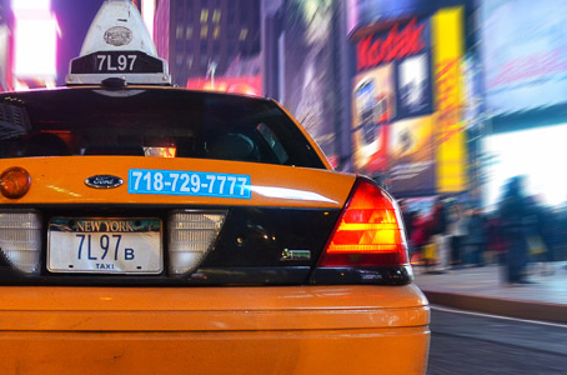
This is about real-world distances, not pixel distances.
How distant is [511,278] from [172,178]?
15.1 metres

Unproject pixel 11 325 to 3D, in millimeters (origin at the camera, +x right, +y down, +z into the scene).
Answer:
(-741, 380, 2502)

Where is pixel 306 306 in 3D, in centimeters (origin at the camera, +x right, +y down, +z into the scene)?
(6, 33, 273)

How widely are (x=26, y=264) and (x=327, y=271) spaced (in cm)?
90

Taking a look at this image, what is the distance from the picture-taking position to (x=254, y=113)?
378 cm

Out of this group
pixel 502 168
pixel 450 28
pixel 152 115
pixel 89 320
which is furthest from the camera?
pixel 450 28

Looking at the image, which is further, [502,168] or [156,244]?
[502,168]

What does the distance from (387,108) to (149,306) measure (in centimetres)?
6562

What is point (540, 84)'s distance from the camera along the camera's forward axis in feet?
145

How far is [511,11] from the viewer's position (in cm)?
4638

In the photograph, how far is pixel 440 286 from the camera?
1697 cm

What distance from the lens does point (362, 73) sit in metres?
69.7

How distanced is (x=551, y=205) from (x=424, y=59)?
34.2 metres

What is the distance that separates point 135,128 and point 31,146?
1.73 feet

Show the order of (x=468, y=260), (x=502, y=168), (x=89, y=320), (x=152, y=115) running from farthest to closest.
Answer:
(x=502, y=168) → (x=468, y=260) → (x=152, y=115) → (x=89, y=320)

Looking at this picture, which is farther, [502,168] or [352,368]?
[502,168]

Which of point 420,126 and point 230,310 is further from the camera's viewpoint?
point 420,126

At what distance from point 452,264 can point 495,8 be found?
25.4m

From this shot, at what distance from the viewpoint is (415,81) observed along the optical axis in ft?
212

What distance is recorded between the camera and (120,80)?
3.89 metres

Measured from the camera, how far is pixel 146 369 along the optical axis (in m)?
2.54

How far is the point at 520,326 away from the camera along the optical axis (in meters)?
10.2

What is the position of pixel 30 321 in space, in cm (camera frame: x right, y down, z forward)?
(-69, 37, 251)
